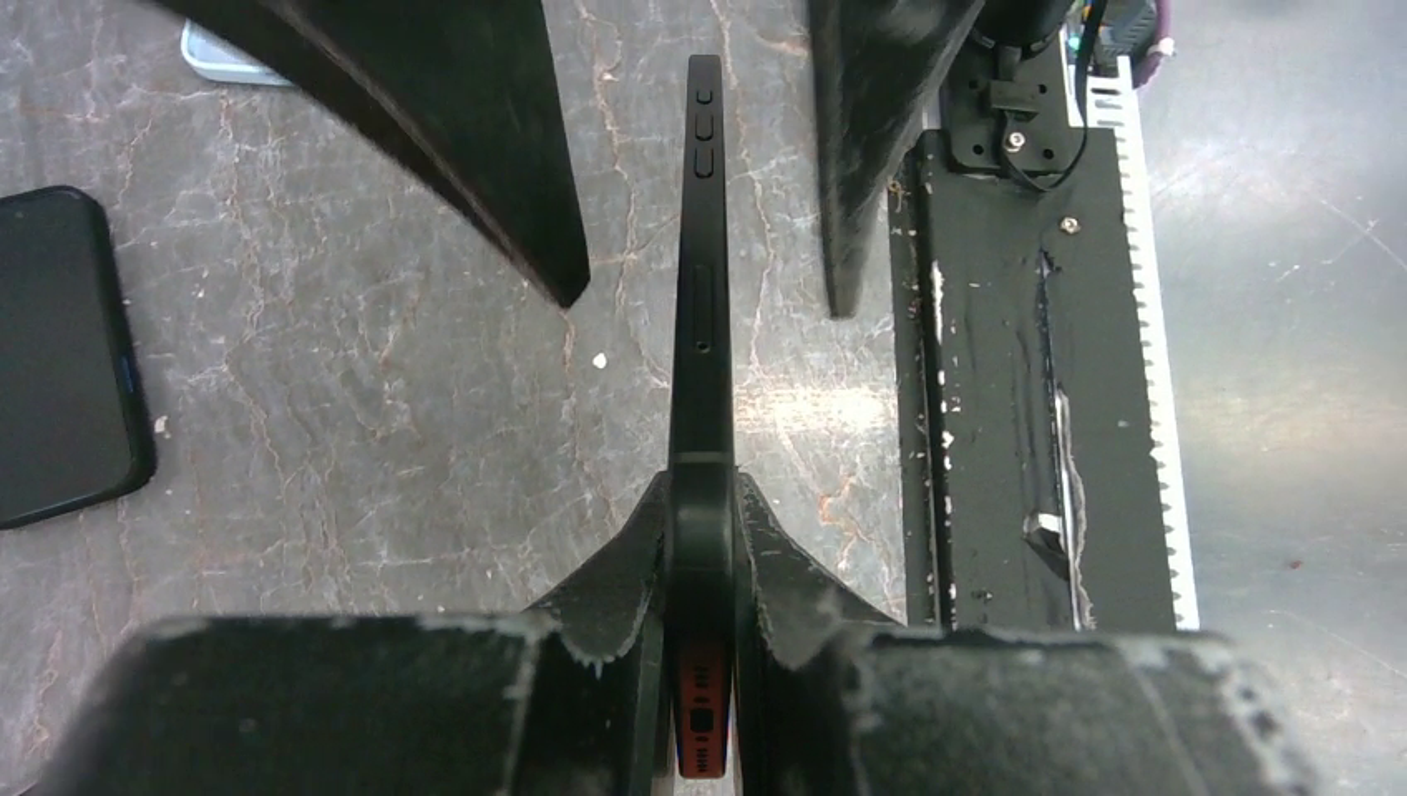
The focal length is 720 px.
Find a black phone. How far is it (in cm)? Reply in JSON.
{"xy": [75, 430], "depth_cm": 31.6}
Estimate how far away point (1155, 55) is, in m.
0.413
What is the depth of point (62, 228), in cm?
33.2
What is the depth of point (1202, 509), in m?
0.367
